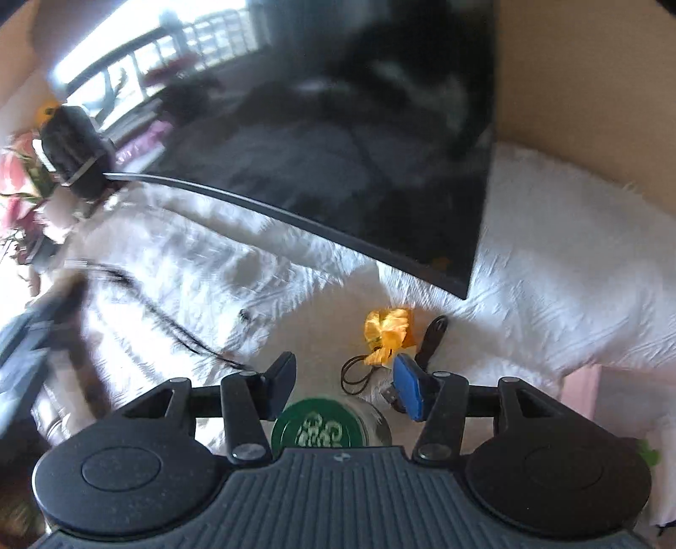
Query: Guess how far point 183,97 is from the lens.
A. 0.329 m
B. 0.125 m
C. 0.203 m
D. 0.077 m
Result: C
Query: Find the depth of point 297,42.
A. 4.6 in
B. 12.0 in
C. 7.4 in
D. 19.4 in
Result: A
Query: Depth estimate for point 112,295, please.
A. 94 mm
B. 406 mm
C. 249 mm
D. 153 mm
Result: B
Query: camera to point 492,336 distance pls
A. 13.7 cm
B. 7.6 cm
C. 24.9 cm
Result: C
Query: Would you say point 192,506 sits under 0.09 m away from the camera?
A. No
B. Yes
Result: B
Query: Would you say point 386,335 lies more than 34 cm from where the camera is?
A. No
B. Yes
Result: A
